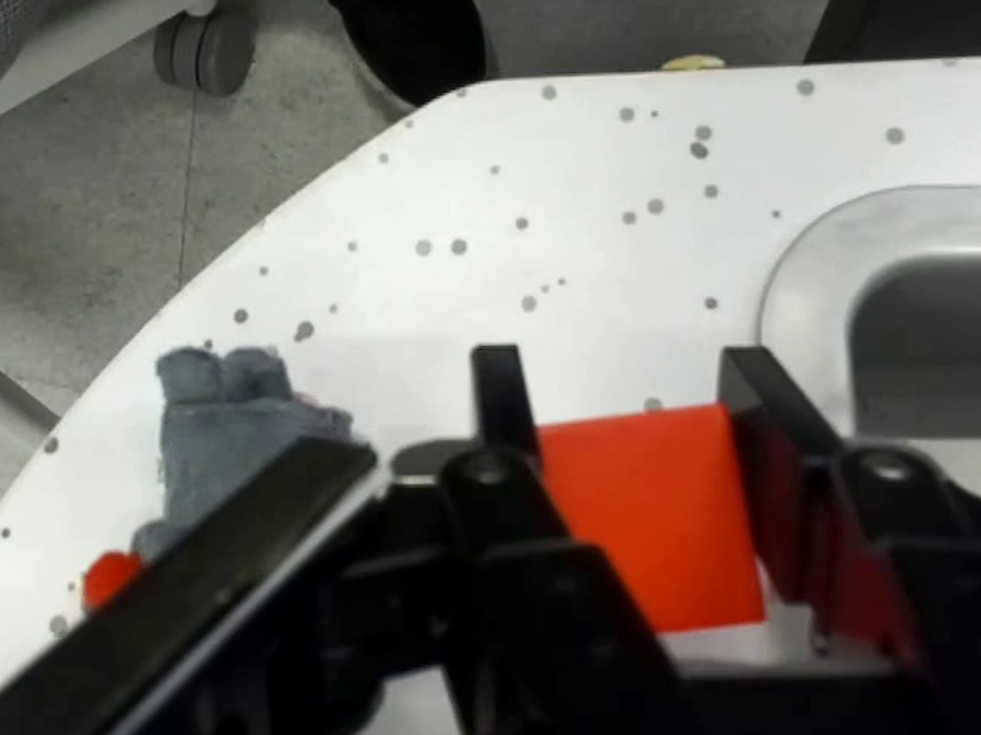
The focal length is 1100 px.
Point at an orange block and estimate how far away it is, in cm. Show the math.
Position in the image: (640, 470)
Edges: (632, 415), (671, 630)
Size in the image = sqrt((671 - 632)^2 + (630 - 415)^2) = 219 px
True size: about 3.1 cm
Depth = focal length * true size / size in the image = 1100 * 3.1 / 219 = 15.6 cm
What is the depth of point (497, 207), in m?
0.201
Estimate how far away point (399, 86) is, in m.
0.773
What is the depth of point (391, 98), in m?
0.784
